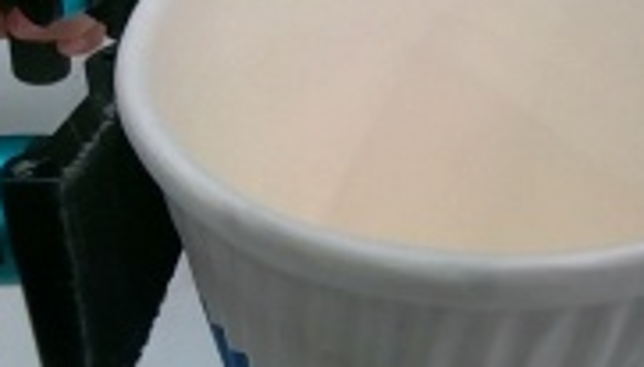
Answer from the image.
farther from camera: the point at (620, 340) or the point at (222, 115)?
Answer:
point at (222, 115)
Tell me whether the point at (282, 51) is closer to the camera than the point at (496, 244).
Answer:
Yes.
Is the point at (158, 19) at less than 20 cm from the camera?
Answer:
Yes.
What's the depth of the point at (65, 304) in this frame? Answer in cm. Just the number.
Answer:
8.1
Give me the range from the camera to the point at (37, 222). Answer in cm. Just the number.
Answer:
7.7
